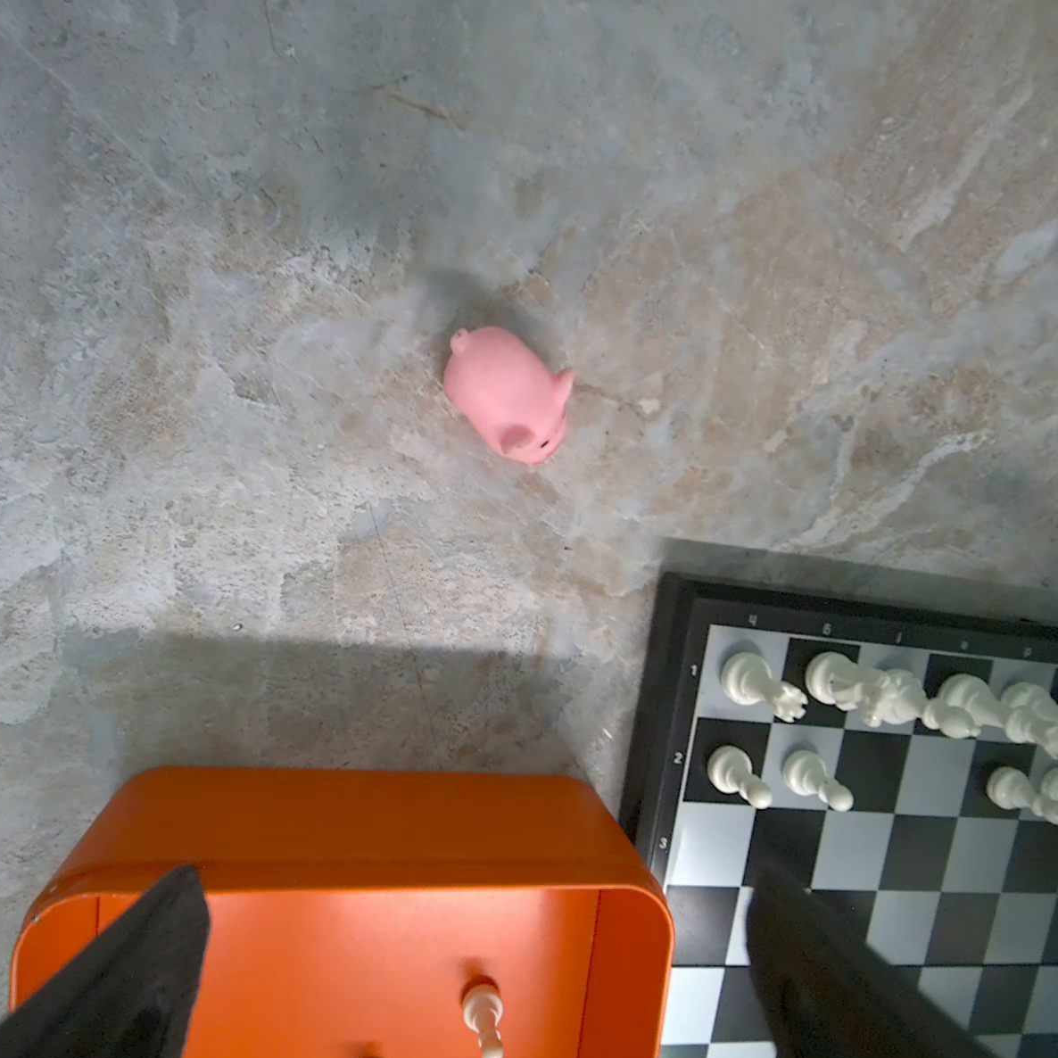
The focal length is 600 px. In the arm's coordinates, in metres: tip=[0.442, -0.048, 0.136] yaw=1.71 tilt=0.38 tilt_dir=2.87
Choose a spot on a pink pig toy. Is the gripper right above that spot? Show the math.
Pink pig toy: pixel (511, 390)
Where the gripper would land: (413, 658)
Error right in the image ≈ 0.029 m
Error up in the image ≈ 0.087 m
Image right, in the arm's axes = (cos(yaw), sin(yaw)) = (cos(1.71), sin(1.71)) = (-0.139, 0.990)
Image up, in the arm's axes = (-sin(yaw), cos(yaw)) = (-0.990, -0.139)
Move = error right * image right + error up * image up = 0.029 * (-0.139, 0.990) + 0.087 * (-0.990, -0.139) = (-0.090, 0.017) m
Target = tip + move = (0.442, -0.048) + (-0.090, 0.017) = (0.352, -0.031) m
Distance to move = sqrt((-0.090)^2 + 0.017^2) = 0.092 m
Lined up (within 0.02 m)? 0.092 >= 0.02, so no
